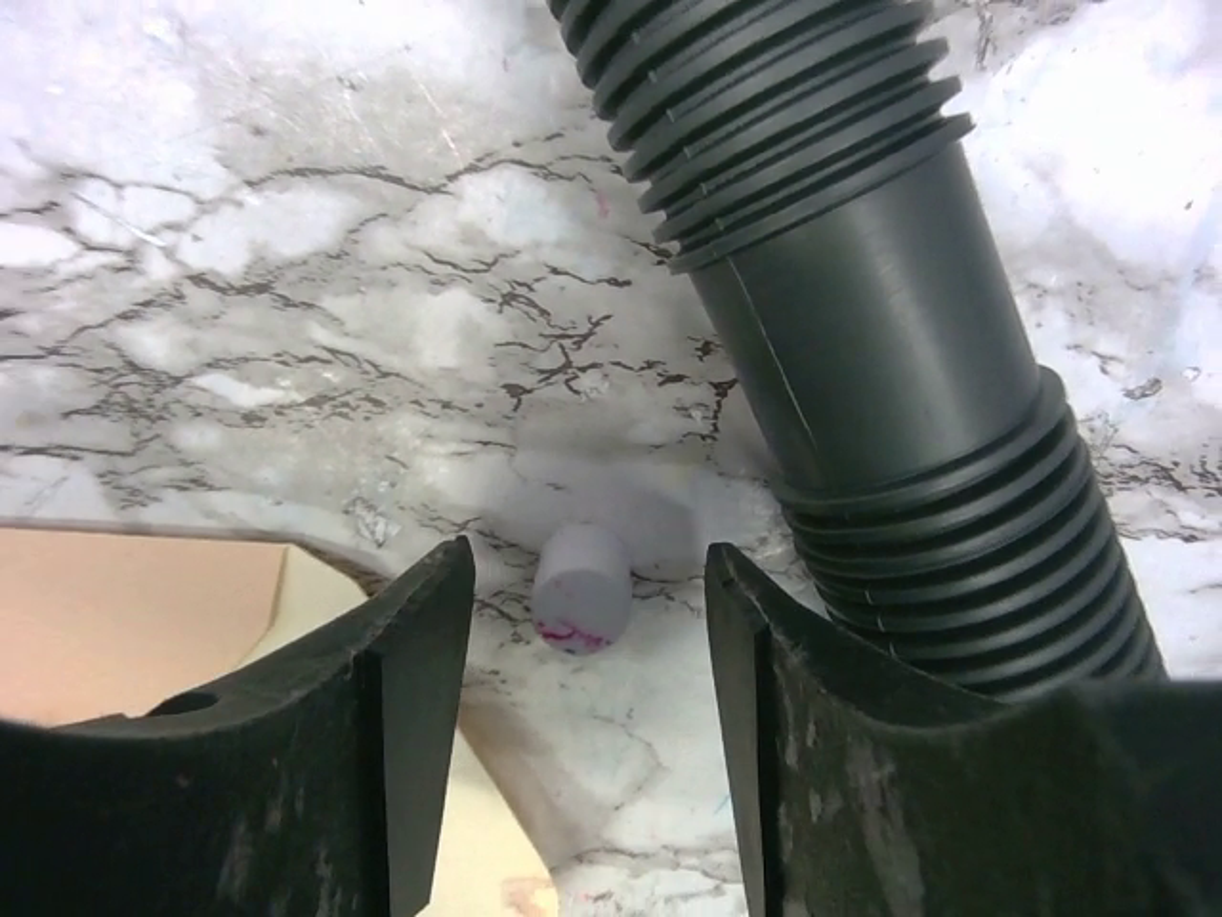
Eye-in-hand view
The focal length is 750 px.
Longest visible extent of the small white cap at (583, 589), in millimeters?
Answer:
27 mm
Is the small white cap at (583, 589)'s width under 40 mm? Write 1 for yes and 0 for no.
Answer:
1
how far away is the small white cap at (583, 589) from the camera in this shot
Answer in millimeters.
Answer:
144 mm
